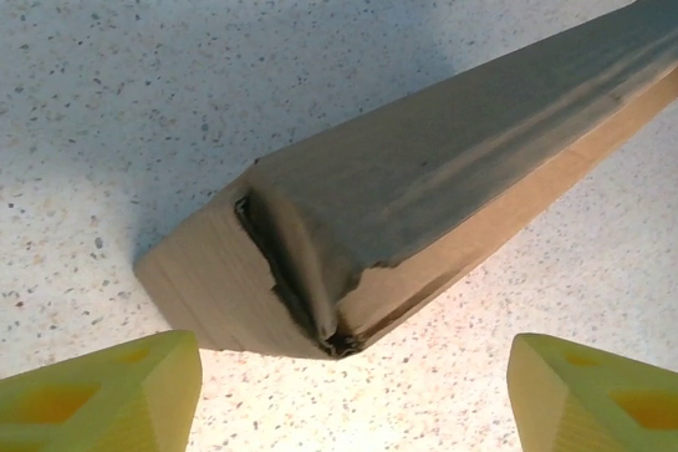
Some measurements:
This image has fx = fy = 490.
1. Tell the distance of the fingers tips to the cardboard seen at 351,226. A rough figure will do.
1 in in a straight line.
